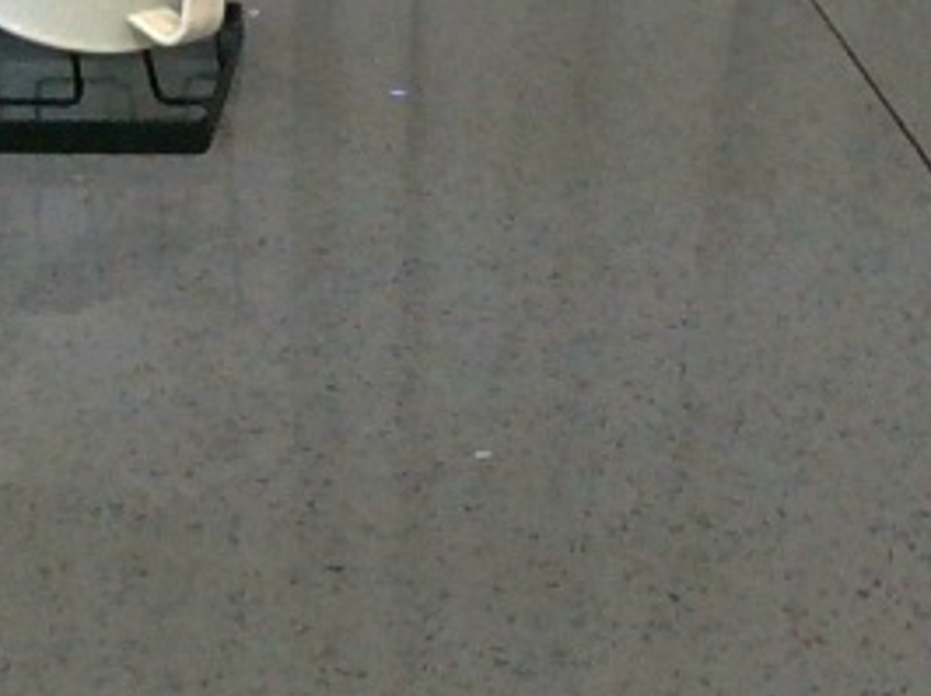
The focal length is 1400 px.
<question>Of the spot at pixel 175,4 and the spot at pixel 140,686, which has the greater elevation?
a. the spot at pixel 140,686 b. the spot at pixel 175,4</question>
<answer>b</answer>
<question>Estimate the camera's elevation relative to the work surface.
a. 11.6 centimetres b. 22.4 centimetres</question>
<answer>b</answer>
